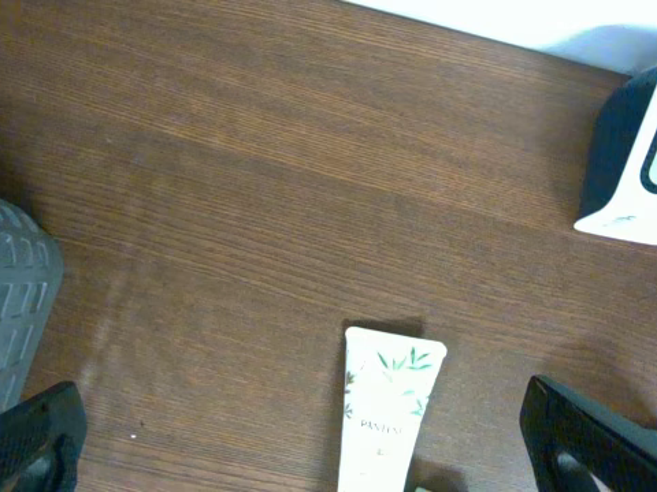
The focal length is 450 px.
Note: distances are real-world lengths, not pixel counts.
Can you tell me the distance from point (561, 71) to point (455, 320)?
232 mm

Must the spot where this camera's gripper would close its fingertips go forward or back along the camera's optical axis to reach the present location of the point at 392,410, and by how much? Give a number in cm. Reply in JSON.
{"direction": "forward", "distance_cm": 22.9}

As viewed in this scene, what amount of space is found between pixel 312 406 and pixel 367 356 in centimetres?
6.2

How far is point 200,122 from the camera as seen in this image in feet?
1.186

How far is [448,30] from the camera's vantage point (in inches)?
15.02

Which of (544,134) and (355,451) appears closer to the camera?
(355,451)

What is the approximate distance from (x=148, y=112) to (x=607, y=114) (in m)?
0.374

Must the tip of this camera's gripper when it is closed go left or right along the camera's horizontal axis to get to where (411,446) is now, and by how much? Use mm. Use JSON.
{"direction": "right", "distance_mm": 66}

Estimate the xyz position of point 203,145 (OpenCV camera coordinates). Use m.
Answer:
(-0.103, -0.083, 0.361)

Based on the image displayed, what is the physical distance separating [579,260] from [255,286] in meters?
0.269

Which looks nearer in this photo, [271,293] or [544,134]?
[271,293]

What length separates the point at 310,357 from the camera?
1.167ft

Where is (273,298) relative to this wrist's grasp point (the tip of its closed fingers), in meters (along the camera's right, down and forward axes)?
(-0.039, 0.008, 0.262)

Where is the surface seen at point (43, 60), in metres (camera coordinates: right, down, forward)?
(-0.237, -0.154, 0.355)

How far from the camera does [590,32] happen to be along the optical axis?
0.349 m

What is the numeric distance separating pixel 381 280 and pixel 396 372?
0.240 feet

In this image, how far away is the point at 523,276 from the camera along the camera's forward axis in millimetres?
373

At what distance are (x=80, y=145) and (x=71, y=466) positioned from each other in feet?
1.082

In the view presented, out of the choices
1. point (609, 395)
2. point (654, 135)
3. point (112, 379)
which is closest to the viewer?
point (654, 135)

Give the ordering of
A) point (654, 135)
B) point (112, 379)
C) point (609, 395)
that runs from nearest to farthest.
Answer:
point (654, 135), point (112, 379), point (609, 395)

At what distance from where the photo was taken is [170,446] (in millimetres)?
343

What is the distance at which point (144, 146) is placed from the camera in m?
0.357

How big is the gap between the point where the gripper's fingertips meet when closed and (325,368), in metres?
0.269

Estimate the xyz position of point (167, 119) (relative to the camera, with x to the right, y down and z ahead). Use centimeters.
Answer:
(-13.3, -10.4, 36.0)

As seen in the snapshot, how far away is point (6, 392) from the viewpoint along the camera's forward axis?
30.1 cm

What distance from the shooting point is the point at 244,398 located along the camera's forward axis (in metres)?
0.350
